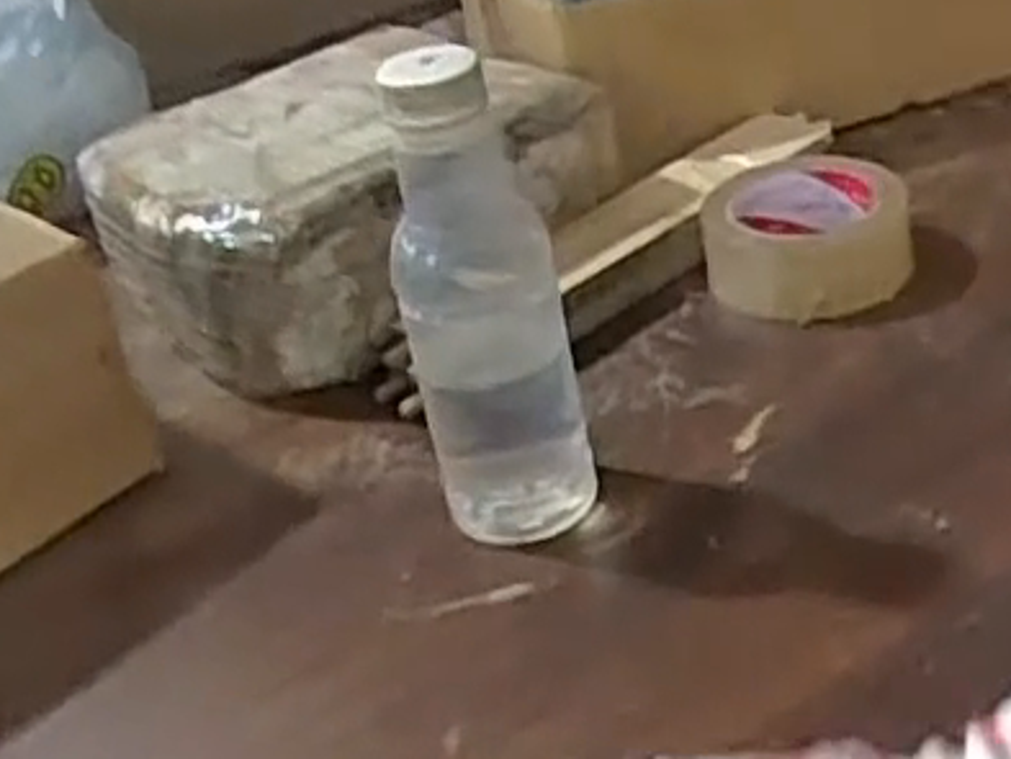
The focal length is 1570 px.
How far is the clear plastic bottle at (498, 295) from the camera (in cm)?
64.1
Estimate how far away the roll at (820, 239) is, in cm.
84.3
